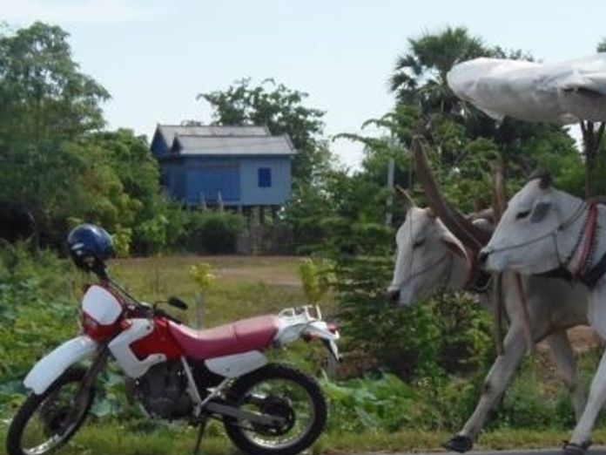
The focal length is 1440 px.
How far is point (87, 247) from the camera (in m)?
9.250
